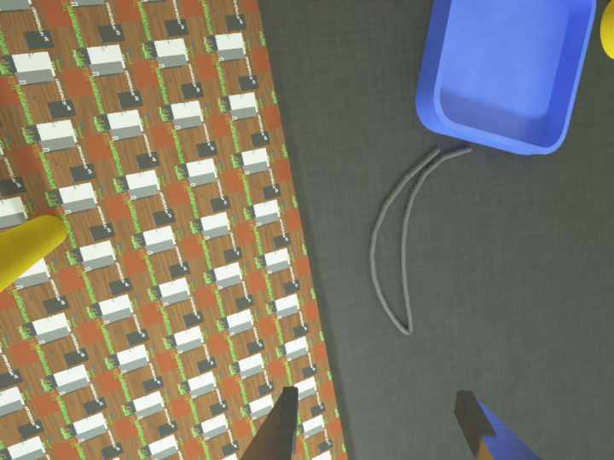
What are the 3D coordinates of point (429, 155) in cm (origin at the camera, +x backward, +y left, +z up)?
(-36.9, -12.0, 7.3)

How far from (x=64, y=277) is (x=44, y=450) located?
539 millimetres

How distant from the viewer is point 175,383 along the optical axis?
1.245 meters

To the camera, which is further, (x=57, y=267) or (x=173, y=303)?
(x=173, y=303)

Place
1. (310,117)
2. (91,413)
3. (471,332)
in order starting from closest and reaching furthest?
(310,117), (471,332), (91,413)

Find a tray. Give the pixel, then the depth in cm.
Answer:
[504,71], 38.6 cm

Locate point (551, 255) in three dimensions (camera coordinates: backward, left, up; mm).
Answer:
(-461, -298, -32)

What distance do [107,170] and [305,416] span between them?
1115mm

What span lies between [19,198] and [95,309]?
368 millimetres

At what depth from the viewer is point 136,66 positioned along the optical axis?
3.469 ft

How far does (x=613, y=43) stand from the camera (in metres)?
0.424

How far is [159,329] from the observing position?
119.9 cm

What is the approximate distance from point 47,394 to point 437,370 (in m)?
1.189

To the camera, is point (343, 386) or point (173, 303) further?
point (173, 303)

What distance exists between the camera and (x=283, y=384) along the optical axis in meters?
1.392

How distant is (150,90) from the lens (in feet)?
3.540

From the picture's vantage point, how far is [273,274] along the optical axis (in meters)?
1.306

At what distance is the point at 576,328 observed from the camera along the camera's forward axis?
0.502 meters
